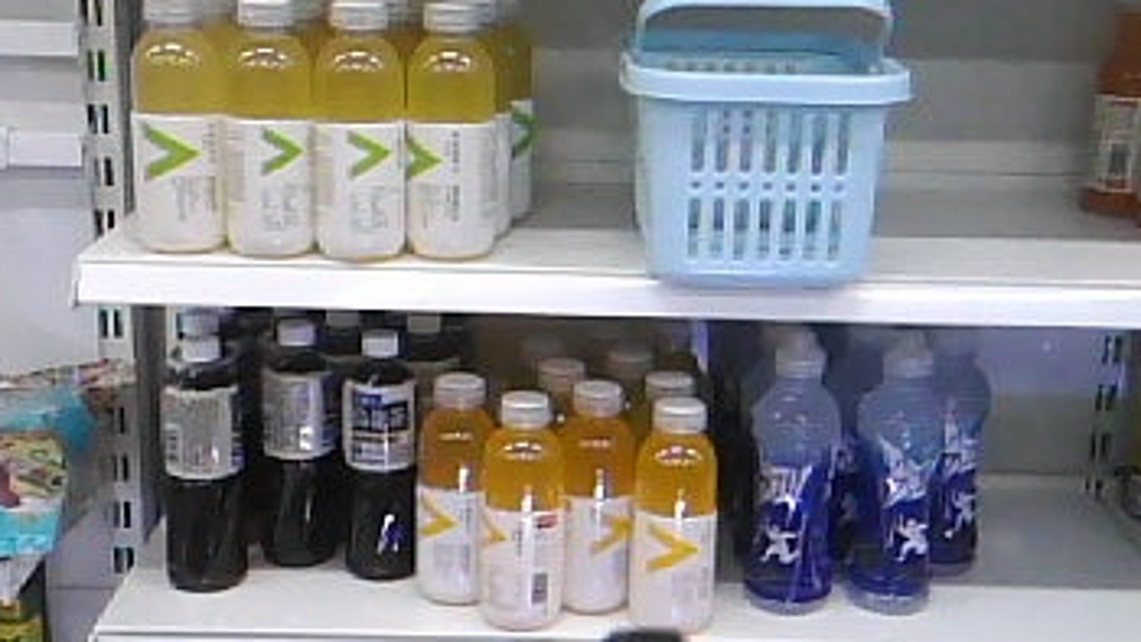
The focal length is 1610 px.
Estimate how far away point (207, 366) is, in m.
1.286
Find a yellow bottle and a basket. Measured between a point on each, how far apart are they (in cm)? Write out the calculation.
Yellow bottle: pixel (601, 457), depth ≈ 125.3 cm
Basket: pixel (761, 125), depth ≈ 109.1 cm
Offset in the image plane ≈ 26.0 cm
Depth offset = 125.3 - 109.1 = 16.2 cm
Distance = sqrt(offset in the image plane^2 + depth offset^2) = sqrt(26.0^2 + 16.2^2) = 30.6 cm
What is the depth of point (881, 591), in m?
1.314
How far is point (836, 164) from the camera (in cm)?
110.6
